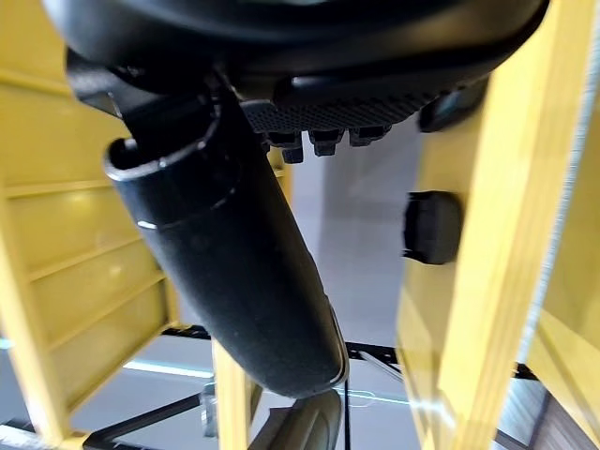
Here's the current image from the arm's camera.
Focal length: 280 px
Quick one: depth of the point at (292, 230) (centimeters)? About 6.3 centimetres.
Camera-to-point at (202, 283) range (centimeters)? About 5.9 centimetres.
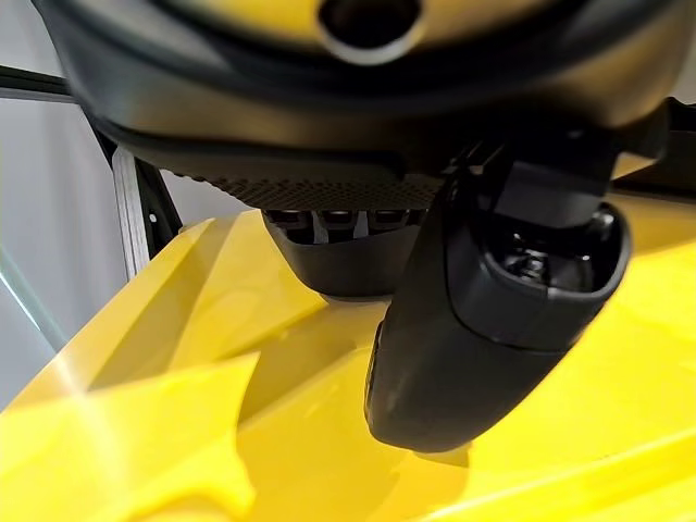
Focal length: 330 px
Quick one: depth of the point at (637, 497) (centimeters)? About 9.2 centimetres.
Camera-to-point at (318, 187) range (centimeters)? About 7.1 centimetres.
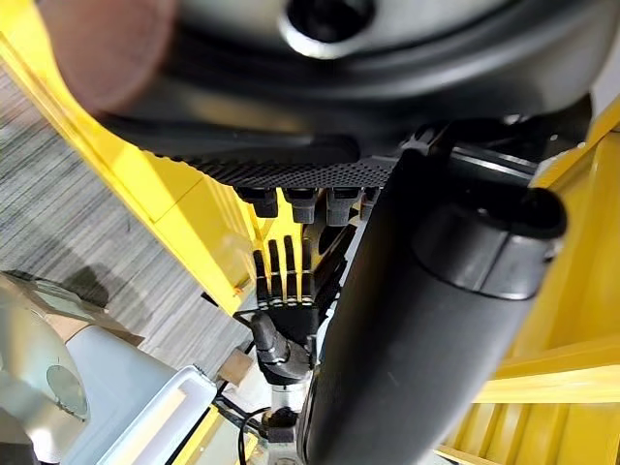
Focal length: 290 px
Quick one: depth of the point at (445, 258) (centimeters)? About 5.3 centimetres.
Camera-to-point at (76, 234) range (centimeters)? About 82.6 centimetres.
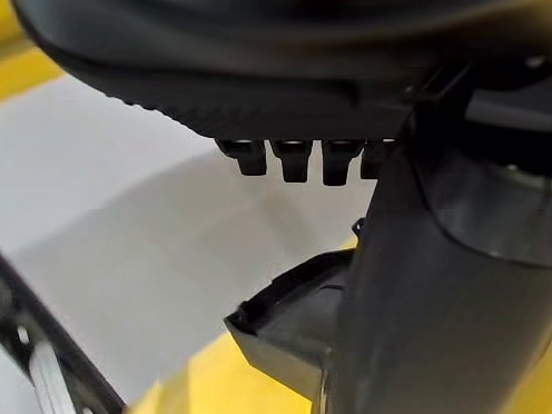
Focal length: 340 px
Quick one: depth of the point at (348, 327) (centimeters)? About 7.9 centimetres.
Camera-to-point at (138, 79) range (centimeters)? About 6.5 centimetres.
